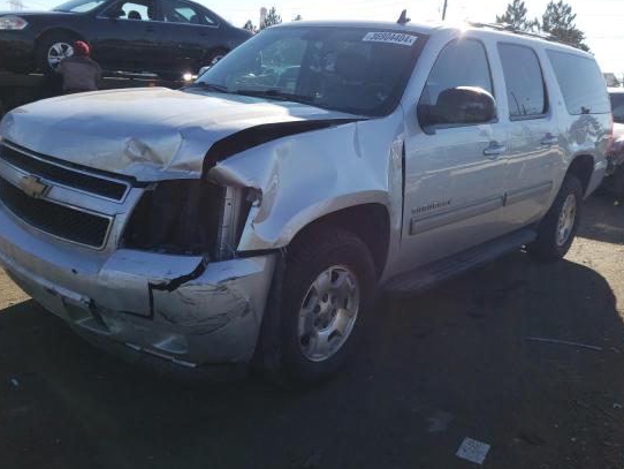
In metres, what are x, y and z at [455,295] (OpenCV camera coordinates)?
(1.17, 0.50, 4.99)

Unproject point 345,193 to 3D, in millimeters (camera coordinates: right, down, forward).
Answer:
(164, -201, 2962)

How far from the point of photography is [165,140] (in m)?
2.53

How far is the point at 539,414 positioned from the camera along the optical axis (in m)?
3.27

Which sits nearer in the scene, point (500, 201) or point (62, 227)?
point (62, 227)

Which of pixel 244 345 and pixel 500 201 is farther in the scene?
pixel 500 201

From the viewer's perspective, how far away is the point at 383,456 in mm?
2809

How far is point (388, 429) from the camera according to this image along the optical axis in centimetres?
303

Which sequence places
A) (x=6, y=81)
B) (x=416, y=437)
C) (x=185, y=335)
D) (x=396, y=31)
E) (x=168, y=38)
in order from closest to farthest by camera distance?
1. (x=185, y=335)
2. (x=416, y=437)
3. (x=396, y=31)
4. (x=6, y=81)
5. (x=168, y=38)

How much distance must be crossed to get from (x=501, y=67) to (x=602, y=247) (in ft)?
11.1

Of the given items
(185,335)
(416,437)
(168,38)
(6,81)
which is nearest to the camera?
(185,335)

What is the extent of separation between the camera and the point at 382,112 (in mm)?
3456

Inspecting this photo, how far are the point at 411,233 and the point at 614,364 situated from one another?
1.62 m

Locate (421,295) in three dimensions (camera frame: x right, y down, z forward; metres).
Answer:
(0.88, 0.49, 4.89)

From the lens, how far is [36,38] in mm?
9122

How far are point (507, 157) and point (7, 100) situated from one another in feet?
25.8

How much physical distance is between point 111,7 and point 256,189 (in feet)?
28.0

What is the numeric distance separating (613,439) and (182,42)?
9545 millimetres

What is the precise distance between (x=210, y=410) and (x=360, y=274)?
1.07 meters

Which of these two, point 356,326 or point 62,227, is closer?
point 62,227

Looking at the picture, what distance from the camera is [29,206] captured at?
3002mm

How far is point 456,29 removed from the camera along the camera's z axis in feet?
13.4

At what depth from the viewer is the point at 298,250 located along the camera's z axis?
2.91 metres
